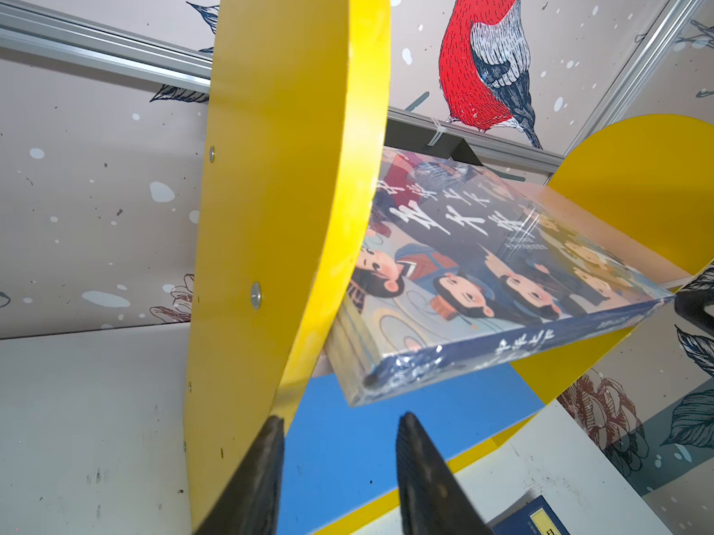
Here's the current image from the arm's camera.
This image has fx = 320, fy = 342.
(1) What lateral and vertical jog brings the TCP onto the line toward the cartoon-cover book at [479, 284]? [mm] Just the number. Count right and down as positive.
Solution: [61, -14]
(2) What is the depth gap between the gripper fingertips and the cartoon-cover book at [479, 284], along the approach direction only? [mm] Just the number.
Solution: 52
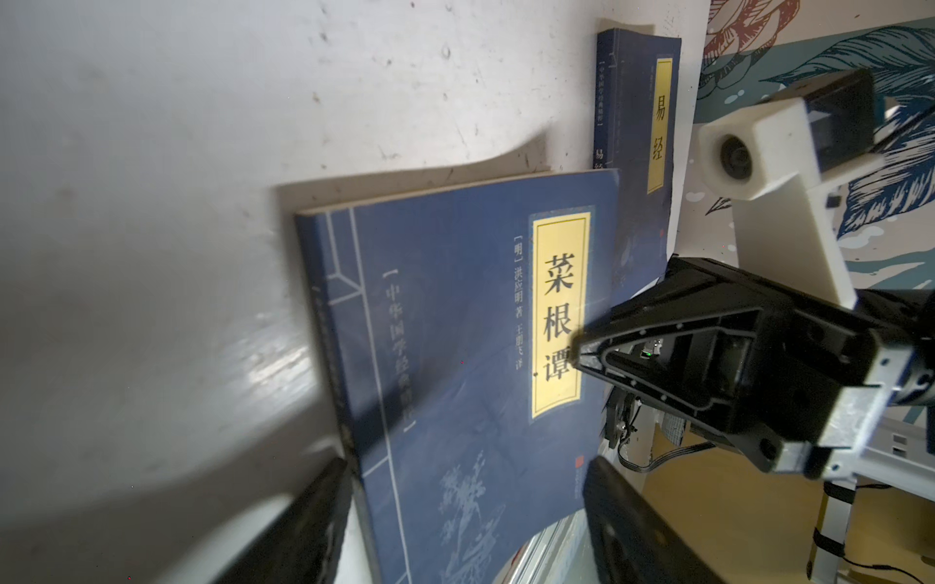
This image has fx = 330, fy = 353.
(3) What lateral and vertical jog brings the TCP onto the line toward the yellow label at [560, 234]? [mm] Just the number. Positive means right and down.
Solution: [42, -43]
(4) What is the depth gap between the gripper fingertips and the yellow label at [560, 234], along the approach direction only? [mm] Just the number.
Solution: 73
